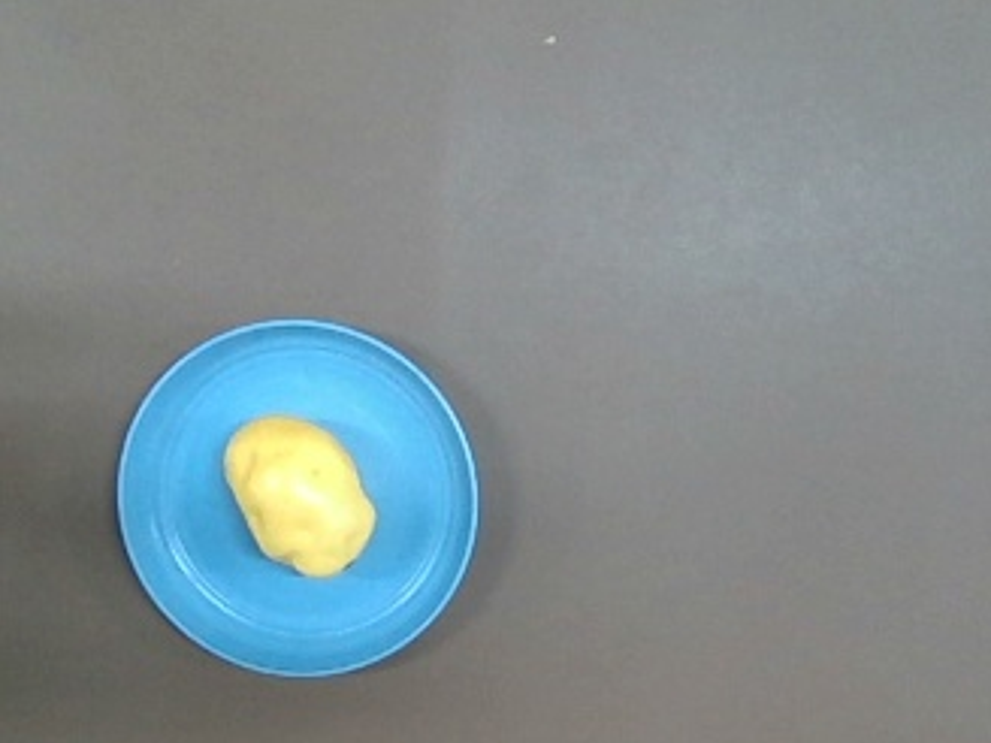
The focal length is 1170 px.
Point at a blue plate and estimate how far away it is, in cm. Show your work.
Pixel: (255, 611)
Edge pixels: (119, 498), (475, 498)
Size in pixels = 475 - 119 = 356 px
True size ≈ 19.8 cm
Depth = focal length × true size / size in pixels = 1170 × 19.8 / 356 = 65.1 cm
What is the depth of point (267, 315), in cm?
65.0
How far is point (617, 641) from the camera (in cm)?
68.1
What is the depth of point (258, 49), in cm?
62.7
